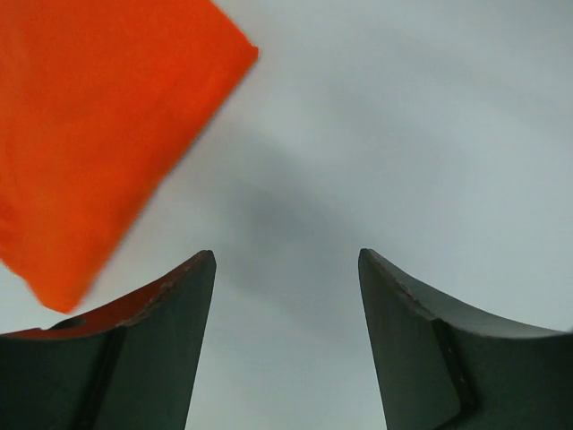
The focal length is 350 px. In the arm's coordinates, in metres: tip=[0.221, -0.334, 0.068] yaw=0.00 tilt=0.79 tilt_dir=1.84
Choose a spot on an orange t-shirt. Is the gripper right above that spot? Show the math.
Orange t-shirt: at (112, 84)
Going straight down, the gripper lands at: (312, 231)
Gap right in the picture: about -0.110 m
Gap up in the picture: about 0.084 m
Picture right, in the arm's axes = (cos(yaw), sin(yaw)) = (cos(0.00), sin(0.00)) = (1.000, 0.000)
Picture up, in the arm's axes = (-sin(yaw), cos(yaw)) = (0.000, 1.000)
Move = gap right * picture right + gap up * picture up = -0.110 * (1.000, 0.000) + 0.084 * (0.000, 1.000) = (-0.110, 0.084) m
Goal = tip + move = (0.221, -0.334) + (-0.110, 0.084) = (0.111, -0.250) m
Length of the move = sqrt((-0.110)^2 + 0.084^2) = 0.138 m
Lined up (within 0.02 m)? 0.138 >= 0.02, so no
